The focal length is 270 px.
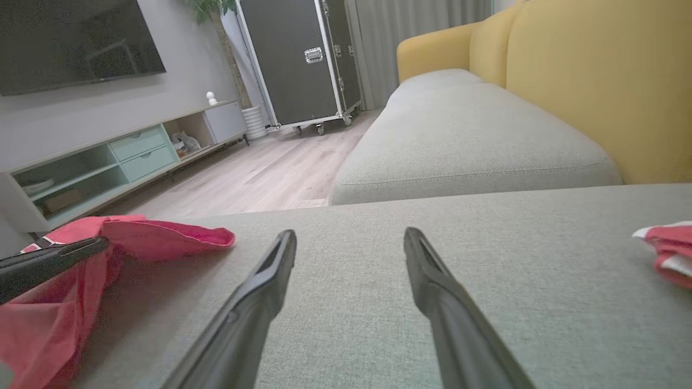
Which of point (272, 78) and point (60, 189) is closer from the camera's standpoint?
point (60, 189)

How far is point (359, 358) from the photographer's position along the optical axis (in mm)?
173

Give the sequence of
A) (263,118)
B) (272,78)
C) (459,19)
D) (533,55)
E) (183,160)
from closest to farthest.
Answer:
(533,55) → (183,160) → (272,78) → (459,19) → (263,118)

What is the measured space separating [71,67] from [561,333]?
2711 mm

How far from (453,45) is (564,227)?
2.49 metres

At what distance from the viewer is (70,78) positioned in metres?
1.67

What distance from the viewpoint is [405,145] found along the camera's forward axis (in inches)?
24.43

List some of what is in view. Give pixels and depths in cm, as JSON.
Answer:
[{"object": "black wheeled case", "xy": [303, 59], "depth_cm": 231.9}]

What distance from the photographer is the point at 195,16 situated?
8.913 feet

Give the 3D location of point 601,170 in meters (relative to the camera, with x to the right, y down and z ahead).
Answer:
(0.440, -0.080, 0.443)

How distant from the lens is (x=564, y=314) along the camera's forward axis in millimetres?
170

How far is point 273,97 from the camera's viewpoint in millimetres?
2557

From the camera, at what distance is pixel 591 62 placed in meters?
0.55

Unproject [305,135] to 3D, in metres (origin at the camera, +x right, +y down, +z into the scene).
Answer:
(-0.434, -0.850, 2.804)

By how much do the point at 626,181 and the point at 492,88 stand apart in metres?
0.77

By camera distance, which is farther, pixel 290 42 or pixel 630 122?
pixel 290 42

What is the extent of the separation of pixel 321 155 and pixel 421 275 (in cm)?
201.6

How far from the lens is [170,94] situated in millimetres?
2433
